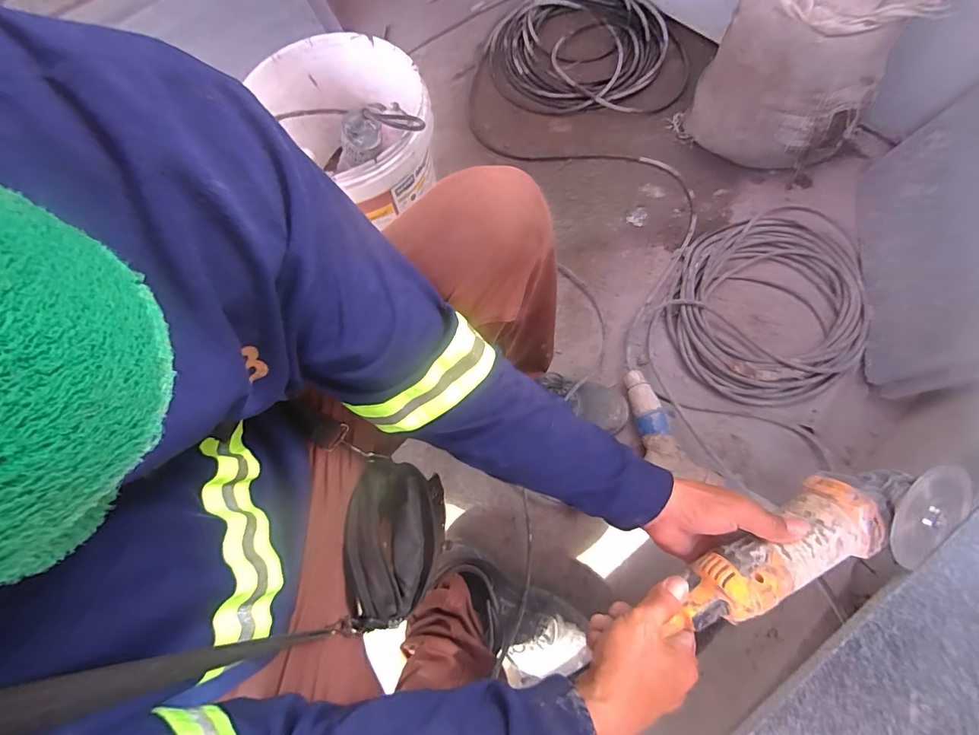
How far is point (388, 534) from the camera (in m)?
0.41
